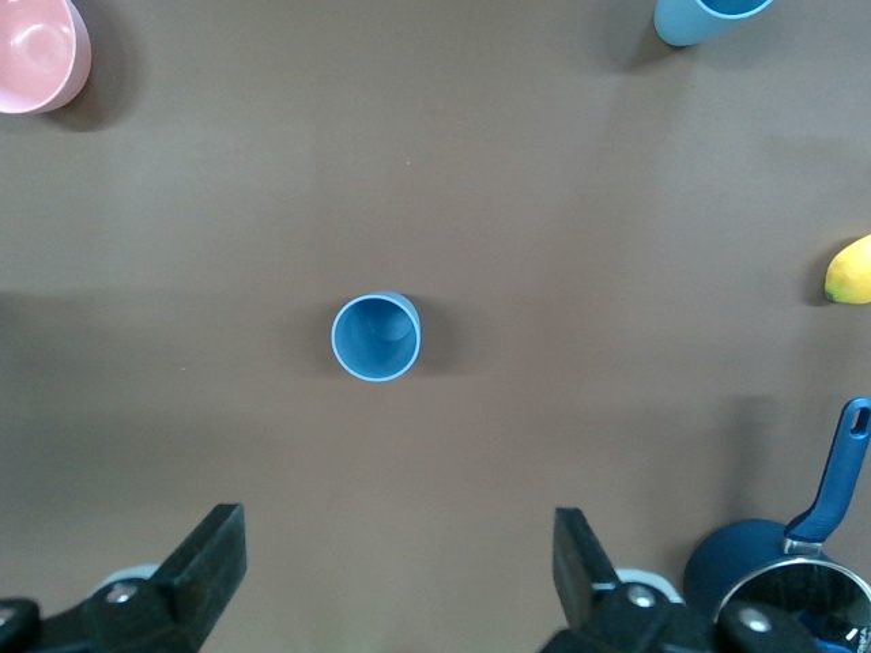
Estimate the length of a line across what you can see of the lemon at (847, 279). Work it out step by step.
Actual span ≈ 5.5 cm
Endpoints: (847, 246), (847, 302)
Apparent span = 302 − 246 = 56 px
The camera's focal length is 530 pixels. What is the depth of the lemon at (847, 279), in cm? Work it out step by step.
Depth = focal length × actual span ÷ apparent span = 530 × 5.5 ÷ 56 = 52.1 cm
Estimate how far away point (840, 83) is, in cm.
50.9
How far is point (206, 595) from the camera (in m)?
0.125
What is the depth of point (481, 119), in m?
0.527
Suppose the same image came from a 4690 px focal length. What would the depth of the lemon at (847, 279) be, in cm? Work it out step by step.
Depth = focal length × actual span ÷ apparent span = 4690 × 5.5 ÷ 56 = 460.6 cm
